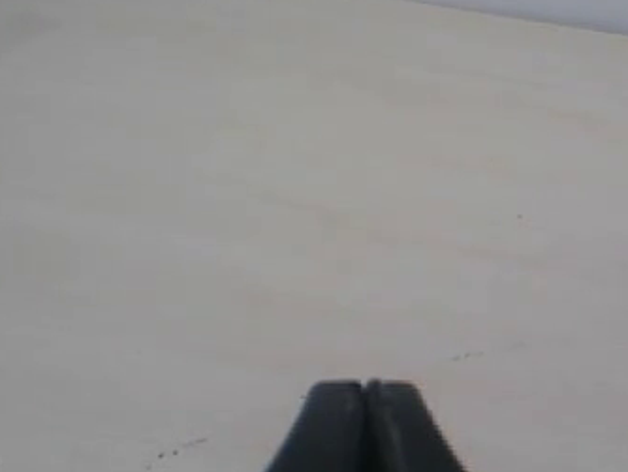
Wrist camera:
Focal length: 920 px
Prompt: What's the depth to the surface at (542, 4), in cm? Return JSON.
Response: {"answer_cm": 67.1}

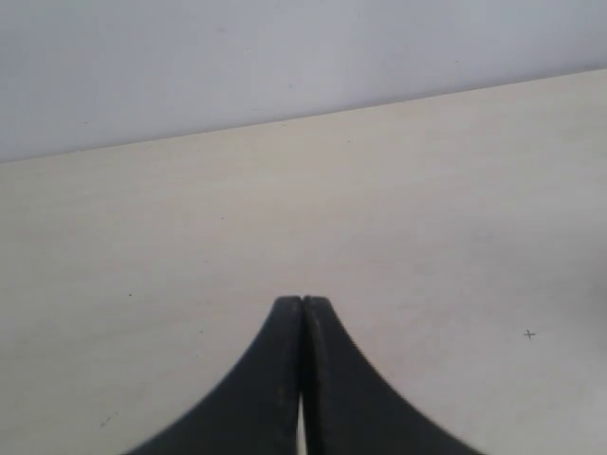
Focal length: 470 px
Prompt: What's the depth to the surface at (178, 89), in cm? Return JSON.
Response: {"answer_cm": 58.4}

